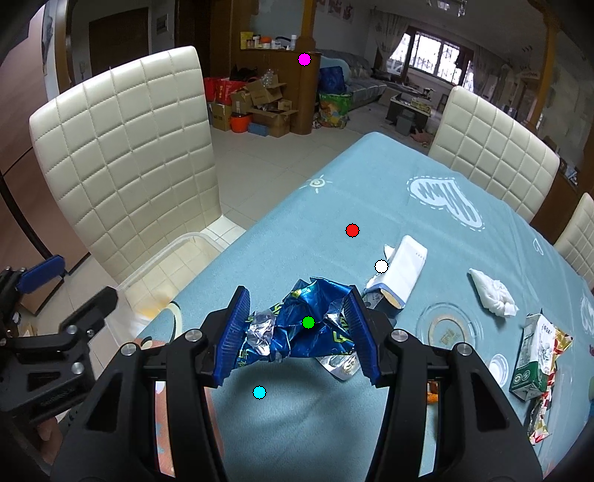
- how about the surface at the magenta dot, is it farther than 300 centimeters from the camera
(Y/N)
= N
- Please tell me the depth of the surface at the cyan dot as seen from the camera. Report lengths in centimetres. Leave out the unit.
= 14.4
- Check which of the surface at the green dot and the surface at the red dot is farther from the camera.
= surface at the red dot
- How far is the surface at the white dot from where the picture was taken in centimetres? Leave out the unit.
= 23.2
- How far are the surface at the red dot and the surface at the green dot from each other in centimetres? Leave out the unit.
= 18.4
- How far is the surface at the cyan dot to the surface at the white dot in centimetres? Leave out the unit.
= 17.2
